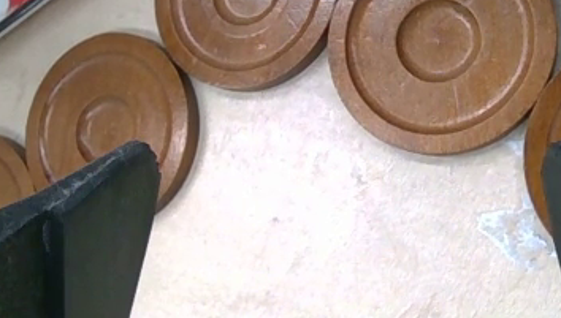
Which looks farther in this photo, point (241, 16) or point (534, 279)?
point (241, 16)

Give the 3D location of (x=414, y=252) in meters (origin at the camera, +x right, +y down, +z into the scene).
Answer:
(0.063, 0.043, 0.323)

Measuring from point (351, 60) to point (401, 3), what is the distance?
0.037 meters

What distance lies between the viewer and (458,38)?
0.314 metres

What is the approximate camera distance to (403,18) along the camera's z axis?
32.5cm

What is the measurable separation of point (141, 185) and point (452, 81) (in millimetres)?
204

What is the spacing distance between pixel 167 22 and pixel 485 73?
0.175 m

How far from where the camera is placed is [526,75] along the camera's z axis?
296mm

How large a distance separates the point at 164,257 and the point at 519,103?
20.2 cm

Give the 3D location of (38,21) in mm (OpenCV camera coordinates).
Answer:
(-147, -86, 433)

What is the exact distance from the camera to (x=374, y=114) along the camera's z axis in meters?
0.325

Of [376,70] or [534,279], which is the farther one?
[376,70]

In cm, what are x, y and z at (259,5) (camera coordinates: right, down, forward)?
(-1.1, -8.1, 36.0)

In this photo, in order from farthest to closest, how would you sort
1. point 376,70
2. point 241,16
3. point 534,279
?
point 241,16, point 376,70, point 534,279

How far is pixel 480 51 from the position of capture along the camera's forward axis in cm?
30.7

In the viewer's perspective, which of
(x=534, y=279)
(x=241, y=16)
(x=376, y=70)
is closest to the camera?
(x=534, y=279)

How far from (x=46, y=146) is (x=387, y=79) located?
0.203 meters

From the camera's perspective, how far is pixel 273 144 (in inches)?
14.11

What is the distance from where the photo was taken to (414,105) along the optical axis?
0.318 meters

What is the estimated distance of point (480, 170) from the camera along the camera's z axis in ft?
1.023

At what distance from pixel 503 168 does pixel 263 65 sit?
0.425 feet

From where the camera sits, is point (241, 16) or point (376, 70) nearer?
point (376, 70)

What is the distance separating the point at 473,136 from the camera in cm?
30.4
